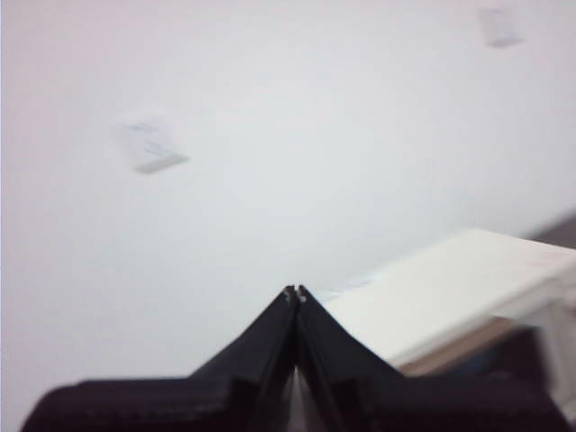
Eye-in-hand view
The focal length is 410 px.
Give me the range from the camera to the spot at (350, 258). The spot at (350, 258) sits 35.0 in from the camera.
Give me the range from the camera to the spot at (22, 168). The spot at (22, 168) sits 26.7 in from the camera.
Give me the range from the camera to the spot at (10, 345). The spot at (10, 345) sits 27.8 in from the camera.
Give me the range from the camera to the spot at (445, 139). The spot at (445, 139) sits 35.8 in from the camera.
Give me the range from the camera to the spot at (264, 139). The spot at (264, 139) sits 31.2 in from the camera.
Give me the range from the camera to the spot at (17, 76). The spot at (17, 76) sits 26.1 in from the camera.
